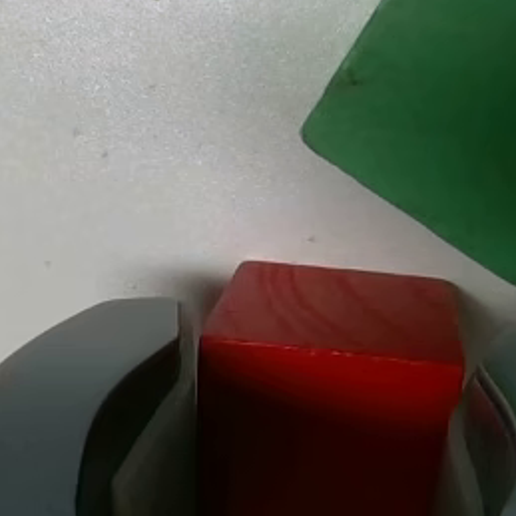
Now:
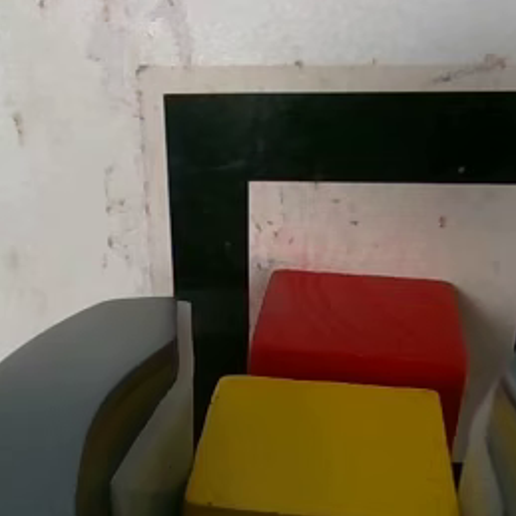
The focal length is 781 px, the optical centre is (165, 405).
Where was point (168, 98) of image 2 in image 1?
out of view
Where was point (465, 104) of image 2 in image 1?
out of view
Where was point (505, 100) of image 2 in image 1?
out of view
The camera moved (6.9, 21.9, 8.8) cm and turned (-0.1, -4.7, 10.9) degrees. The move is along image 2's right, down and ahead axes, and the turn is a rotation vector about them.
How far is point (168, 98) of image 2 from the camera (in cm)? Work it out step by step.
Match in image 1: out of view, so can't triangulate
Depth ≈ 16.4 cm
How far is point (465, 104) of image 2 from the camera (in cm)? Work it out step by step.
Match in image 1: out of view, so can't triangulate
Depth ≈ 15.3 cm
